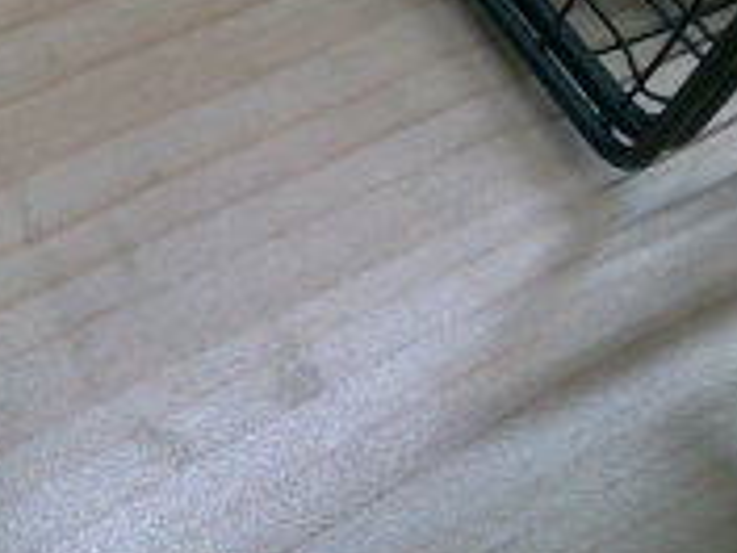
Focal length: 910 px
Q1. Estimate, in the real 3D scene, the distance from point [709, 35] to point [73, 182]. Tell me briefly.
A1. Straight-line distance, point [709, 35] to point [73, 182]: 0.086 m.

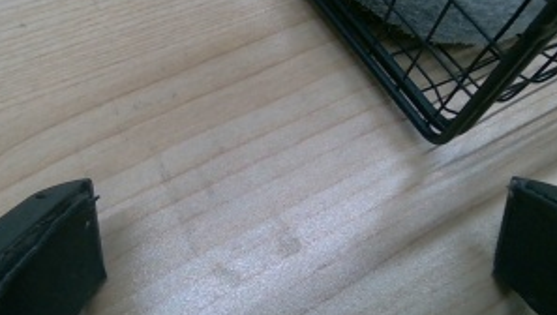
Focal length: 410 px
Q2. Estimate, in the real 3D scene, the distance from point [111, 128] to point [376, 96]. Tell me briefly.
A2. Straight-line distance, point [111, 128] to point [376, 96]: 0.078 m.

